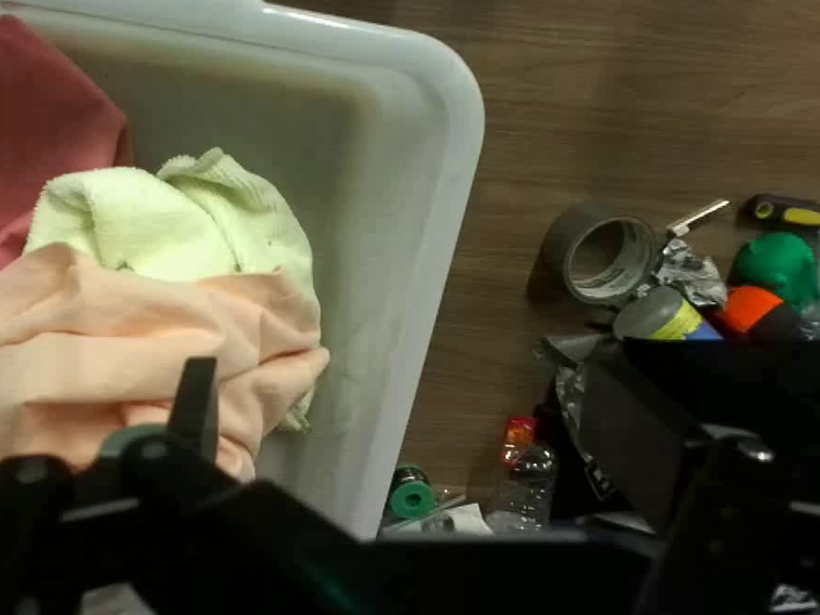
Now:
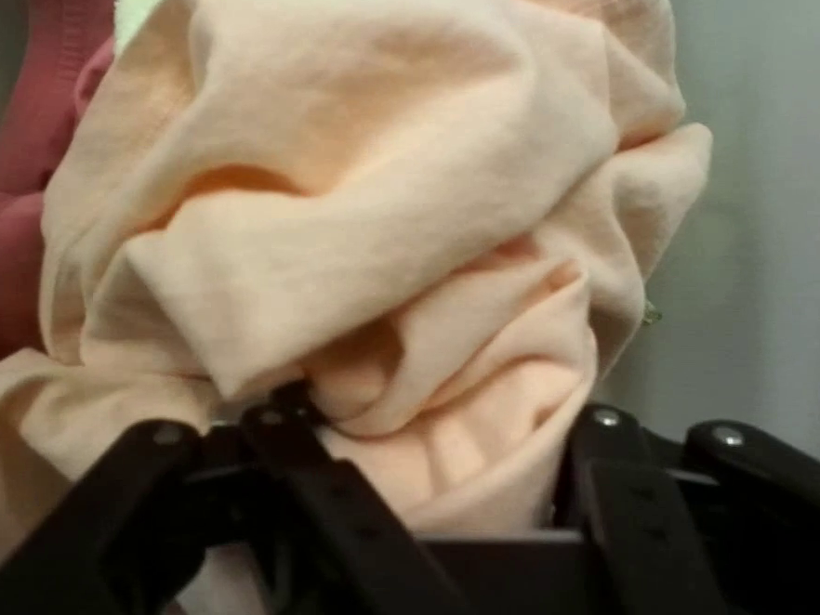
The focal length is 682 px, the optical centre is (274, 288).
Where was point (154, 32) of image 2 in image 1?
[50, 256]
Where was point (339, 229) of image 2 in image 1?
[114, 390]
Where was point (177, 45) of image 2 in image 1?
[60, 264]
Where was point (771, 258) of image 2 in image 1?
[350, 416]
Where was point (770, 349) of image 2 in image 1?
[340, 462]
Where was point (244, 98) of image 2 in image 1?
[85, 319]
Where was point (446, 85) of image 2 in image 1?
[178, 335]
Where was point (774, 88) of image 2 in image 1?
[366, 335]
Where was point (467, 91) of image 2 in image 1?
[186, 340]
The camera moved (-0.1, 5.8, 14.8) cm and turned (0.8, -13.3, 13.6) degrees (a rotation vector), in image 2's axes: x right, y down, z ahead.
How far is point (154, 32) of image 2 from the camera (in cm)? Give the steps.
Match in image 1: (50, 256)
Lens distortion: small
Without the rotation = (50, 256) rotated by (-0.8, 13.3, -13.6) degrees = (214, 300)
Disparity in y = 300 - 32 = 268 px
Pixels from centre = 300 - 288 = 12 px
Depth = (focal length * move down - pixels from centre * move ahead) / disparity = (682 * 5.8 - 12 * 14.8) / 268 = (3955.6 - 177.6) / 268 = 3778 / 268 = 14.1 cm
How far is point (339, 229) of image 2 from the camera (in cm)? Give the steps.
Match in image 1: (114, 390)
Lens distortion: small
Without the rotation = (114, 390) rotated by (-0.8, 13.3, -13.6) degrees = (302, 413)
Disparity in y = 413 - 229 = 184 px
Pixels from centre = 413 - 288 = 125 px
Depth = (focal length * move down - pixels from centre * move ahead) / disparity = (682 * 5.8 - 125 * 14.8) / 184 = (3955.6 - 1850) / 184 = 2105.6 / 184 = 11.4 cm
